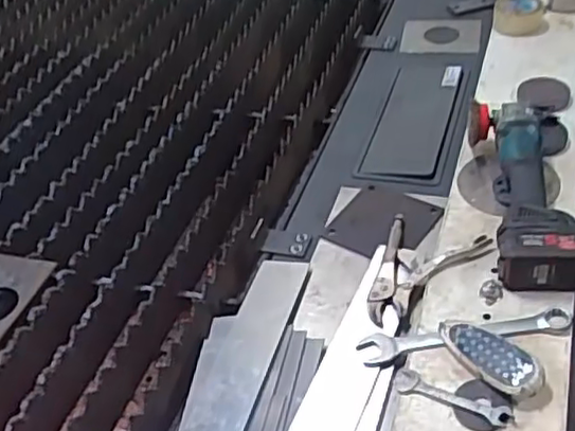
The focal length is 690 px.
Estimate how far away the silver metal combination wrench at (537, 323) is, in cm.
94.0
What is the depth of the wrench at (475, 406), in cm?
86.8
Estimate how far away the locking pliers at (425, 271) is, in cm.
104.9
